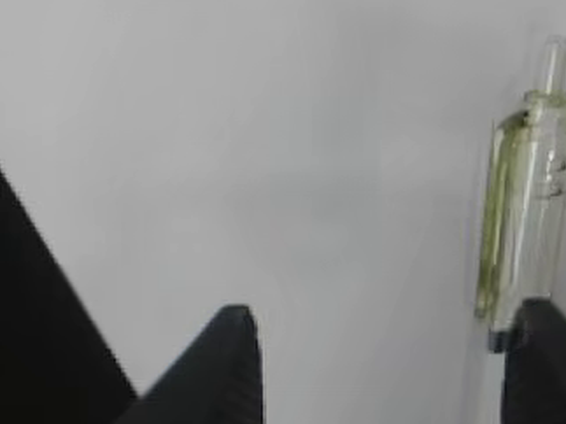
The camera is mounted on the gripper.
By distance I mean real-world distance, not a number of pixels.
Q: Distance between the spot at pixel (347,181) and the spot at pixel (174,274) please
Answer in a sentence.
A: A straight line from the spot at pixel (347,181) to the spot at pixel (174,274) would be 44 mm long.
Q: Distance between the spot at pixel (484,353) and the spot at pixel (283,56) please
Answer in a sentence.
A: A straight line from the spot at pixel (484,353) to the spot at pixel (283,56) would be 74 mm long.
Q: Distance between the spot at pixel (35,7) and the spot at pixel (466,179) please
Answer in a sentence.
A: A straight line from the spot at pixel (35,7) to the spot at pixel (466,179) would be 95 mm long.
Q: The spot at pixel (466,179) is how far from the camera? Answer in a sentence.
A: The estimated depth of the spot at pixel (466,179) from the camera is 172 mm.
Q: How far away does the spot at pixel (35,7) sit from the point where this was shot? Answer in a sentence.
A: The camera's distance to the spot at pixel (35,7) comes out to 181 mm.
